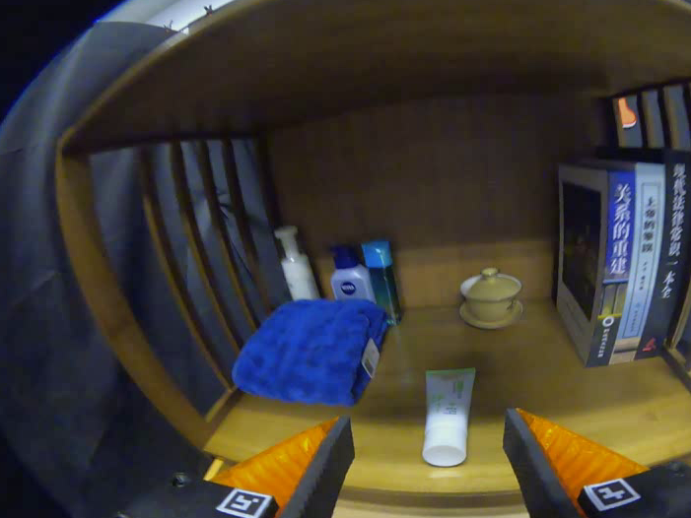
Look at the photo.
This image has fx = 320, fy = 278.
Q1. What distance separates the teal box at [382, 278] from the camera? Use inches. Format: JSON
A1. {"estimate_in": 18.6}

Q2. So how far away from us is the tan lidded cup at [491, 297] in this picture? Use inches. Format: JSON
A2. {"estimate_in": 15.1}

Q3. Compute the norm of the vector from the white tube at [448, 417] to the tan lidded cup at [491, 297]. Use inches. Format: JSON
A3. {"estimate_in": 8.0}

